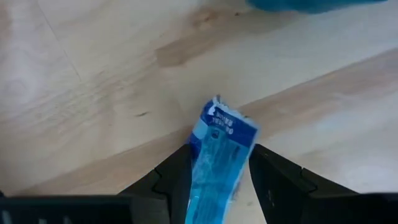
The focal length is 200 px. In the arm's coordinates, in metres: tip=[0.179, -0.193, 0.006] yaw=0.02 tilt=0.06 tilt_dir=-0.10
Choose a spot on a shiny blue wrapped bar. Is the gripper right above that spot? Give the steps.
Shiny blue wrapped bar: pixel (219, 158)
Spot straight below the gripper: (219, 149)
Error right in the image ≈ -0.002 m
Error up in the image ≈ 0.000 m
Image right, in the arm's axes = (cos(yaw), sin(yaw)) = (cos(0.02), sin(0.02)) = (1.000, 0.020)
Image up, in the arm's axes = (-sin(yaw), cos(yaw)) = (-0.020, 1.000)
Move = error right × image right + error up × image up = -0.002 × (1.000, 0.020) + 0.000 × (-0.020, 1.000) = (-0.002, 0.000) m
Goal = tip + move = (0.179, -0.193) + (-0.002, 0.000) = (0.177, -0.193) m
Length of the move = √((-0.002)² + 0.000²) = 0.002 m
Lined up (within 0.02 m)? 0.002 < 0.02, so yes
